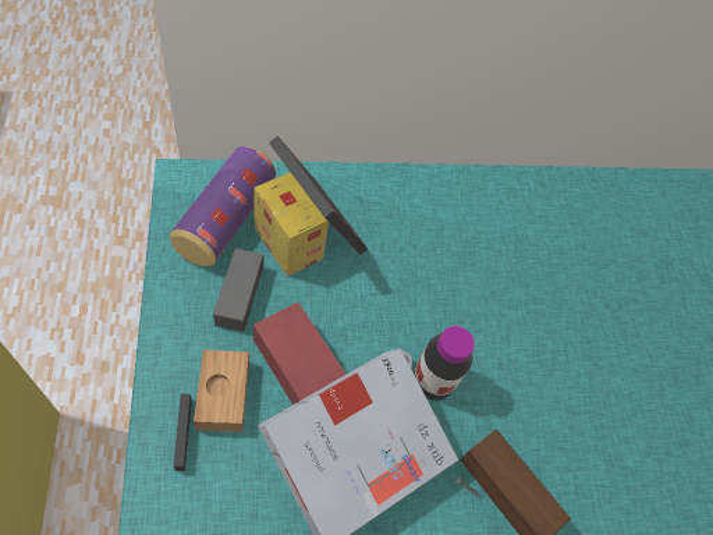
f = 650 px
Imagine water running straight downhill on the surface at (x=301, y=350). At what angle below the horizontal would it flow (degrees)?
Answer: 0
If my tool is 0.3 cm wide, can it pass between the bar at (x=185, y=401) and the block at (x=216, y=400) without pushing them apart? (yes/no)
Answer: Yes.
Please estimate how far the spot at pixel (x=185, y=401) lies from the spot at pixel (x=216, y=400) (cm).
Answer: 2.8
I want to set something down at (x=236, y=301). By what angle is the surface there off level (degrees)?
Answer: 0
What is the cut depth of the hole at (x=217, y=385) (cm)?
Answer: 0.6
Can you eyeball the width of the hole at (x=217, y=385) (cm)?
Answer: 2.1
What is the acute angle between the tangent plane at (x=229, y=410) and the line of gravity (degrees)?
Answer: 90
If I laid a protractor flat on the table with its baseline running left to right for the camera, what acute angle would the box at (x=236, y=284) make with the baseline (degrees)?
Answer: 80
